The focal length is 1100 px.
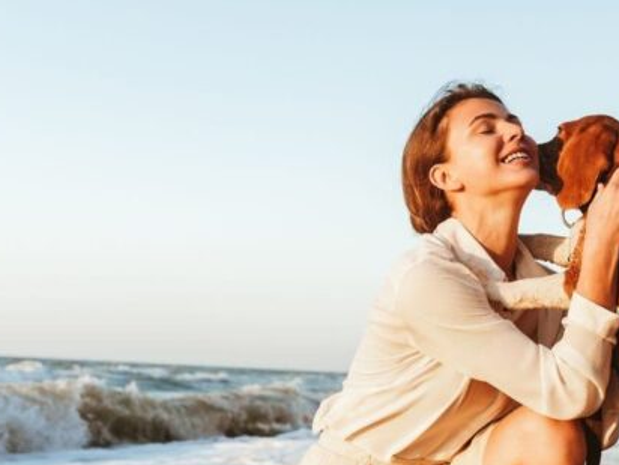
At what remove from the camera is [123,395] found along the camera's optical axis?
53.8ft

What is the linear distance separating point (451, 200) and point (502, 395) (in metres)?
0.68

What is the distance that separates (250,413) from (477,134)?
51.2 feet

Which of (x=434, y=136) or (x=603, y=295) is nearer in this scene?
(x=603, y=295)

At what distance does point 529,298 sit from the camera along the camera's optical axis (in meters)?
3.23

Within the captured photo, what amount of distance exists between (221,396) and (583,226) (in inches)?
646

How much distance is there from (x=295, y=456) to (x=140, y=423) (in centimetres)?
453

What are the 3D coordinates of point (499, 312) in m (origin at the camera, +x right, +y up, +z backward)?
(0.58, -0.24, -3.31)

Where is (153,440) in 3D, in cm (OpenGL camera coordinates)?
(-219, -295, -1572)

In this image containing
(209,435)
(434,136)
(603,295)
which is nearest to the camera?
(603,295)

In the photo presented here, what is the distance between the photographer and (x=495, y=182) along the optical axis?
3.34 metres

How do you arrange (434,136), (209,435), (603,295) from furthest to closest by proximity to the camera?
(209,435), (434,136), (603,295)

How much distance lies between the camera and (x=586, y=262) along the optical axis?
9.79 feet

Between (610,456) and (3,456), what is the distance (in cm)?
675

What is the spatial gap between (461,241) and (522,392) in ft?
1.89

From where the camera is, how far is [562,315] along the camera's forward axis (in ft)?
11.8

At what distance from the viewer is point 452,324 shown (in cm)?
299

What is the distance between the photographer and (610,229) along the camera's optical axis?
299cm

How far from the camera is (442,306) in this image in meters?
3.01

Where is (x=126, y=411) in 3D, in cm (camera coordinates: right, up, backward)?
(-257, -254, -1578)

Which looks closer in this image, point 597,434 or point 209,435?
point 597,434

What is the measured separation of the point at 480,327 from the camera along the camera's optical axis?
2987 mm
